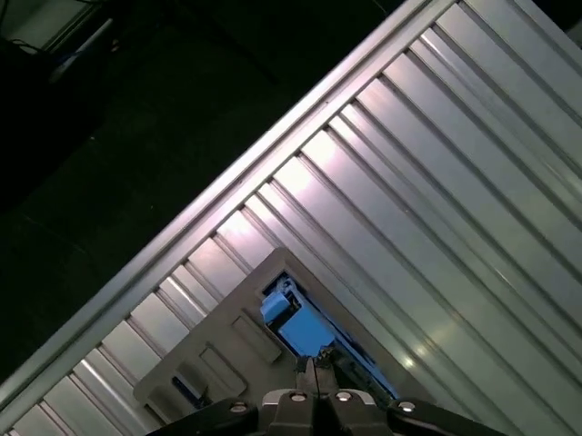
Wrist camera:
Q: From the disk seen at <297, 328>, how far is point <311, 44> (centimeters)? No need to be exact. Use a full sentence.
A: The distance separating the disk seen at <297, 328> and point <311, 44> is roughly 118 cm.
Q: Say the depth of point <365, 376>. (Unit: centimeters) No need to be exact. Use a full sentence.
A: Point <365, 376> has a depth from the camera of 21 cm.
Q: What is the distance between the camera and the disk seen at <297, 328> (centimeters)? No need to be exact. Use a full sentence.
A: Relative to the camera, the disk seen at <297, 328> sits at a depth of 21 cm.
